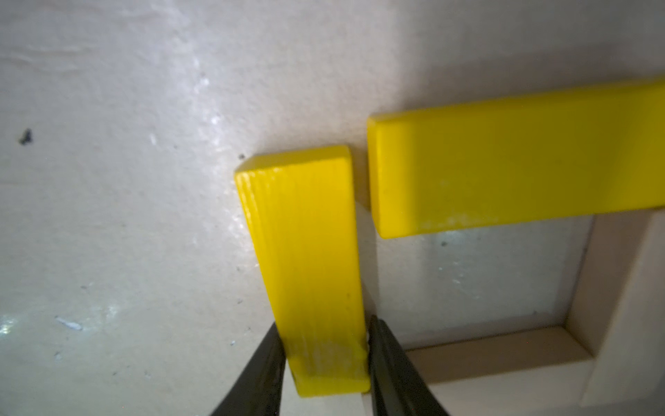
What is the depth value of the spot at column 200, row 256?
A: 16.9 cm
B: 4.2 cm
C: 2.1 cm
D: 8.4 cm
D
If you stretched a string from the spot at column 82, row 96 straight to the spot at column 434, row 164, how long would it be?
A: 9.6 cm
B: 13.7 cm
A
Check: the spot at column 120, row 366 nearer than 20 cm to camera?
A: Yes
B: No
A
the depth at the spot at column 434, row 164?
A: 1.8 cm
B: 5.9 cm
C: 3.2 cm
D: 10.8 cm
B
